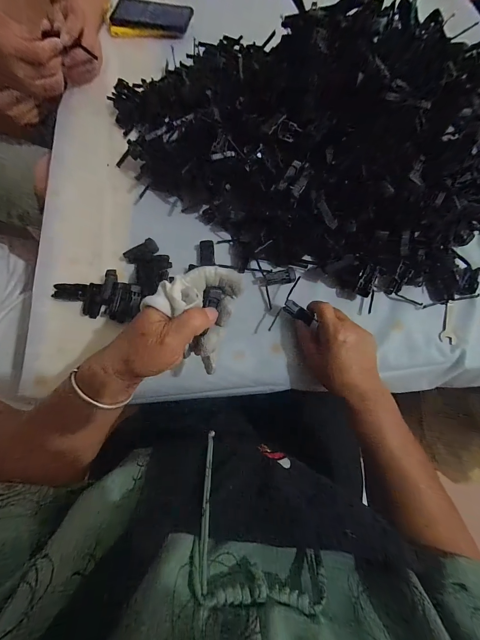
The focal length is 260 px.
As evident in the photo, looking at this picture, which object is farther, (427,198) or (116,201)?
(116,201)

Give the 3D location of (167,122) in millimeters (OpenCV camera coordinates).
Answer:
(-111, -302, 399)

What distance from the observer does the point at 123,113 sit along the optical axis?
457 mm

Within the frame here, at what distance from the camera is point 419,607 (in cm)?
16.7

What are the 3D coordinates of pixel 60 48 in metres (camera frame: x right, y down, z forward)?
(-0.292, -0.441, 0.424)

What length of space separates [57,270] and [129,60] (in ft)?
1.50

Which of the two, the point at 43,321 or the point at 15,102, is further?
the point at 15,102

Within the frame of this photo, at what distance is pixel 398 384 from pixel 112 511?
14.63 inches

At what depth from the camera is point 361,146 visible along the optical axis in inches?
12.66

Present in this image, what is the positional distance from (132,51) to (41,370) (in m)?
0.62

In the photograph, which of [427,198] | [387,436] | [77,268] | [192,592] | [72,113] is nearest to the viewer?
[192,592]

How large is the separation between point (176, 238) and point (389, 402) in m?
0.36

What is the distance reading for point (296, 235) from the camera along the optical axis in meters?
0.37

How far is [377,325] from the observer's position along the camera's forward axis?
35.8 cm

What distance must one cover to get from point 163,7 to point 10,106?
0.39 m

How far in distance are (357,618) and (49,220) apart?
0.55 m

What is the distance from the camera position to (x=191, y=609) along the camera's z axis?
157 mm

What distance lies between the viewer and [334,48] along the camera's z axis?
302 mm

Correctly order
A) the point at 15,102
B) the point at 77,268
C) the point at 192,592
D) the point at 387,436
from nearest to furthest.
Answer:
the point at 192,592
the point at 387,436
the point at 77,268
the point at 15,102

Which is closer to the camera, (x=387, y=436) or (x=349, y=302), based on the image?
(x=387, y=436)

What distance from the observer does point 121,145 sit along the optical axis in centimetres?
45.9

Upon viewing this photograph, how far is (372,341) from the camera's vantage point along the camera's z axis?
31.2 centimetres

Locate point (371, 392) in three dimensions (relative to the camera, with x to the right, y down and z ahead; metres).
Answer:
(0.148, 0.081, 0.293)
